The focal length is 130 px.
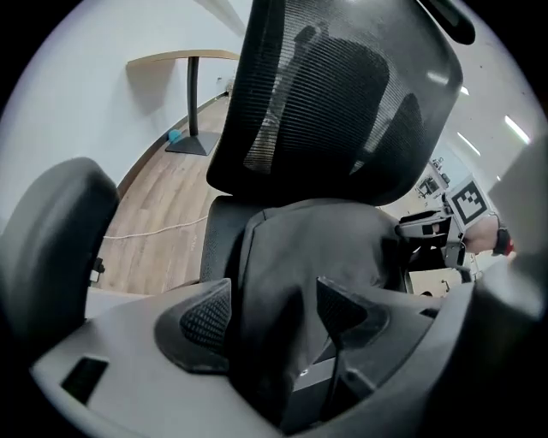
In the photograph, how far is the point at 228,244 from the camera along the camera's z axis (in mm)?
186

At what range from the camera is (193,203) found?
2.264ft

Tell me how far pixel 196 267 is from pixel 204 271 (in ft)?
1.654

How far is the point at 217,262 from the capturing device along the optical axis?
0.559 feet

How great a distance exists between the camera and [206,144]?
92.5cm

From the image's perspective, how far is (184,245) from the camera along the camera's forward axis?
571 mm

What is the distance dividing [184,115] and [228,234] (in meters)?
1.645

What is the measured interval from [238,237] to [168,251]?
0.604m

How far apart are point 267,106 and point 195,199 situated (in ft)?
2.465

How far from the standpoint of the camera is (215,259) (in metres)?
0.172

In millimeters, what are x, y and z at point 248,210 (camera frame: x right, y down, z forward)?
(-46, -13, 226)

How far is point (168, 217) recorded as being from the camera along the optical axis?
23.85 inches

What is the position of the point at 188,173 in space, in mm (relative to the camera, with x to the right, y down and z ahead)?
(-592, -306, 771)

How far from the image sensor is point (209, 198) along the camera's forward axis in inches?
28.91

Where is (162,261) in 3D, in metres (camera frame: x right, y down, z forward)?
(-0.555, 0.219, 0.500)

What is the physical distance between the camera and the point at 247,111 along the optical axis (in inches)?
4.57
